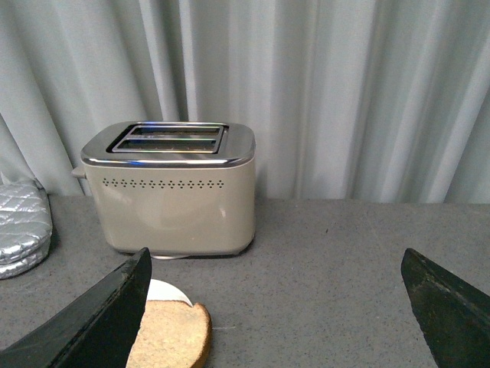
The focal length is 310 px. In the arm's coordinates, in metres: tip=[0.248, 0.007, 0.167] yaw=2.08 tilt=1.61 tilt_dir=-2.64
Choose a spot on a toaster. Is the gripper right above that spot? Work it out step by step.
Toaster: pixel (172, 184)
Going straight down, the gripper lands: below the picture
Error right in the picture ~ -0.110 m
Error up in the picture ~ 0.291 m
Picture right, in the arm's axes = (cos(yaw), sin(yaw)) = (cos(2.08), sin(2.08)) = (-0.487, 0.873)
Picture up, in the arm's axes = (-sin(yaw), cos(yaw)) = (-0.873, -0.487)
Move = error right * picture right + error up * picture up = -0.110 * (-0.487, 0.873) + 0.291 * (-0.873, -0.487) = (-0.200, -0.238) m
New position = tip + move = (0.248, 0.007) + (-0.200, -0.238) = (0.048, -0.231) m
Distance to move = sqrt((-0.200)**2 + (-0.238)**2) = 0.311 m
Lined up (within 0.02 m)? 0.311 >= 0.02, so no
